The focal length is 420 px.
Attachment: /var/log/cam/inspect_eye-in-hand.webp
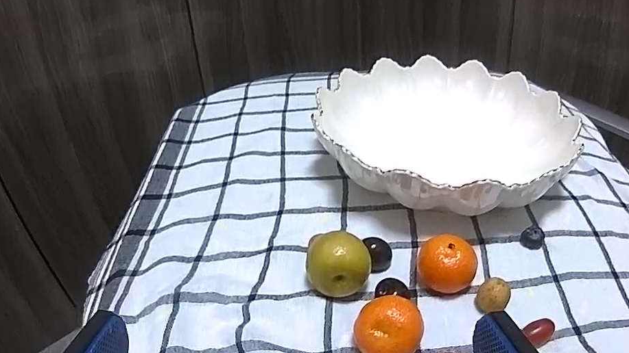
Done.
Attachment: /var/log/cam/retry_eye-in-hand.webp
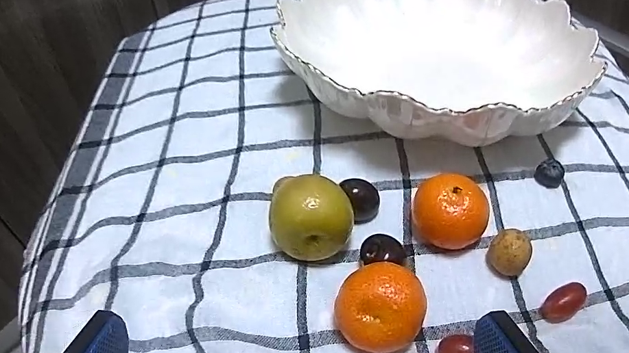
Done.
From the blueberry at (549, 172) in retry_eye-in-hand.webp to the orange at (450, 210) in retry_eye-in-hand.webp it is 10.1 cm.
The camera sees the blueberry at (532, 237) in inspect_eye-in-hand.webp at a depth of 32.1 cm.
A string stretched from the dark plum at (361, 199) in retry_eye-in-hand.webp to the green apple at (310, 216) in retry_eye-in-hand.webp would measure 4.6 cm.
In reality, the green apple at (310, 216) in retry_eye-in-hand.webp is 4.6 cm wide.
